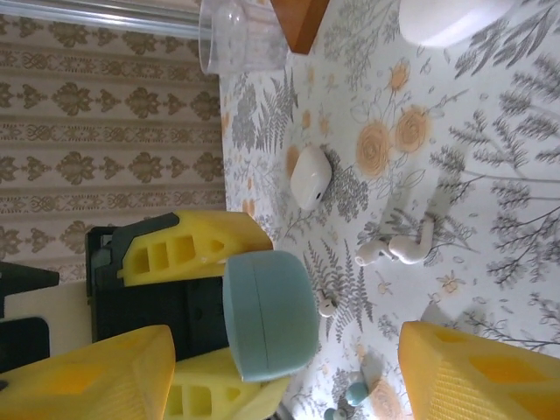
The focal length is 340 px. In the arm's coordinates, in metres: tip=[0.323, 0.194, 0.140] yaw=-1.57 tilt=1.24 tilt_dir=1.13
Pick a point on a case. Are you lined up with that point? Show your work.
Case: pixel (267, 311)
Going straight down, the gripper lands at: (297, 338)
Error right in the image ≈ -0.006 m
Error up in the image ≈ 0.007 m
Image right, in the arm's axes = (cos(yaw), sin(yaw)) = (cos(-1.57), sin(-1.57)) = (0.001, -1.000)
Image up, in the arm's axes = (-sin(yaw), cos(yaw)) = (1.000, 0.001)
Move = error right · image right + error up · image up = -0.006 · (0.001, -1.000) + 0.007 · (1.000, 0.001) = (0.007, 0.006) m
New position = tip + move = (0.323, 0.194) + (0.007, 0.006) = (0.330, 0.200) m
Length of the move = √(0.007² + 0.006²) = 0.009 m
Lined up (within 0.02 m)? 0.009 < 0.02, so yes
